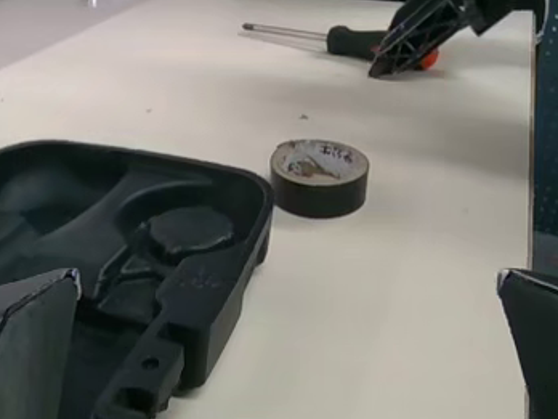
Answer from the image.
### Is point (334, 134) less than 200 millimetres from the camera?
no

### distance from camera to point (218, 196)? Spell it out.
two hundred sixty-nine millimetres

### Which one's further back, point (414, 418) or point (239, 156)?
point (239, 156)

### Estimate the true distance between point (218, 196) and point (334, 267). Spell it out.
fifty-seven millimetres

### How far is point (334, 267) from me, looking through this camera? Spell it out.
two hundred sixty millimetres

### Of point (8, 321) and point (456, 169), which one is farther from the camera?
point (456, 169)

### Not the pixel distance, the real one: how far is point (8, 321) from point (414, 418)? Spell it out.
one hundred forty-six millimetres

